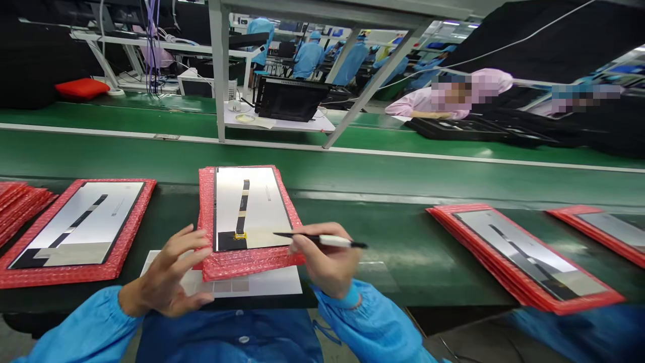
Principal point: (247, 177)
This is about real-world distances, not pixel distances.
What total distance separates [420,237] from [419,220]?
82mm

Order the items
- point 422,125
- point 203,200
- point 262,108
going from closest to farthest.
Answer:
point 203,200
point 262,108
point 422,125

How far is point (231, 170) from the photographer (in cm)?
40.0

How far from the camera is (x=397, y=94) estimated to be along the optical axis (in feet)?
12.458

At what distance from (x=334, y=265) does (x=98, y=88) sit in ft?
4.592

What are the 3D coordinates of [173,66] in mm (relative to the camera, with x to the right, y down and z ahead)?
(-1402, -2780, 3016)

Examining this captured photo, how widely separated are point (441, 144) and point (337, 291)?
5.186 feet

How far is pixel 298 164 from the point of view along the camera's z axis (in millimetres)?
741

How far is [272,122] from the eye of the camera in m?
0.658

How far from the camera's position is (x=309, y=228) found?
0.221m

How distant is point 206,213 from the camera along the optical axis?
318 millimetres

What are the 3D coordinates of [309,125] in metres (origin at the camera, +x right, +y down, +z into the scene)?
(0.264, -0.296, 0.685)

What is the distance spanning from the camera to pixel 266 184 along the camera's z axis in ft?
1.242

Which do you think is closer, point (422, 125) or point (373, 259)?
point (373, 259)

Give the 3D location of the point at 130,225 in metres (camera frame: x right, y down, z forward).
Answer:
(-0.256, 0.136, 0.348)

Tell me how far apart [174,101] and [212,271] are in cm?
116.4

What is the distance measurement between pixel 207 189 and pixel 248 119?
0.468 meters

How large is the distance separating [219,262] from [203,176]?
227mm

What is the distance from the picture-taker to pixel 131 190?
0.412 metres

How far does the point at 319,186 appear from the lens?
0.549 m

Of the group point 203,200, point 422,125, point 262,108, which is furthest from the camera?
point 422,125

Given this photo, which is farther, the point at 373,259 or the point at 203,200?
the point at 373,259
